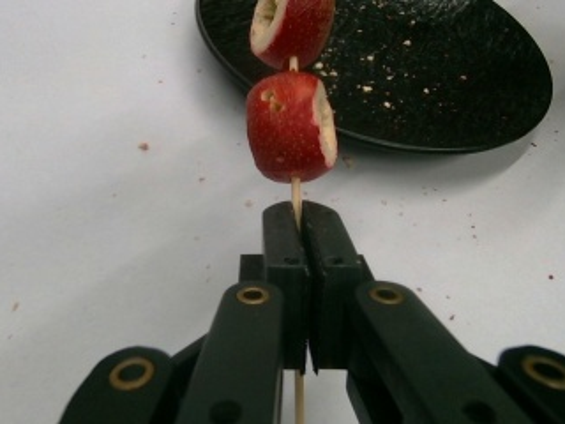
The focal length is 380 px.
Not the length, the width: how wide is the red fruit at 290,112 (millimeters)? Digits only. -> 20
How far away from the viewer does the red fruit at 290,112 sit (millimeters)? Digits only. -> 83
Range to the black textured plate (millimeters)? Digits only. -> 230
